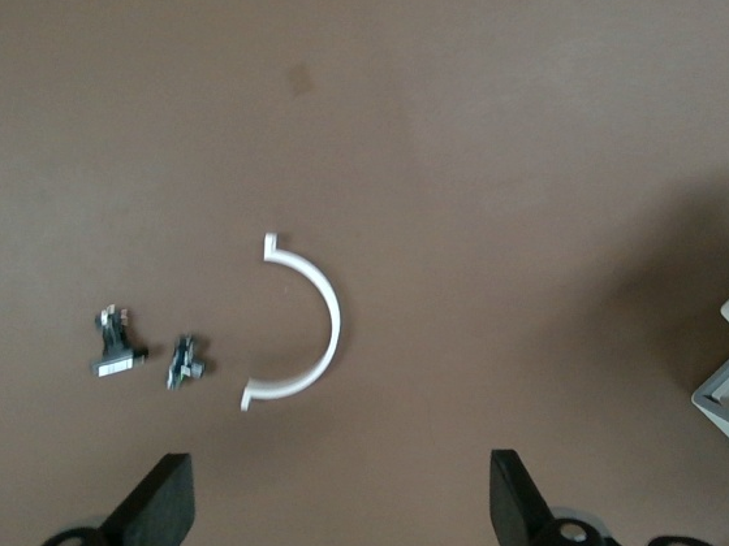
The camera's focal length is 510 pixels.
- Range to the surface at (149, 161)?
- 53.6 centimeters.
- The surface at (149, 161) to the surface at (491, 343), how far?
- 41.9 centimeters.
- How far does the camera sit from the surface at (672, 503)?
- 58.6 centimeters.
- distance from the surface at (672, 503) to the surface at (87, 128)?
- 78.4 centimeters.
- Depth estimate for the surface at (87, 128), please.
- 53.1 centimeters.
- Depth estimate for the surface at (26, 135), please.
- 53.3 centimeters.
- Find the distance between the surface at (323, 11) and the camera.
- 51.3 centimeters.
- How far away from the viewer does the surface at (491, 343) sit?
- 56.1 centimeters.
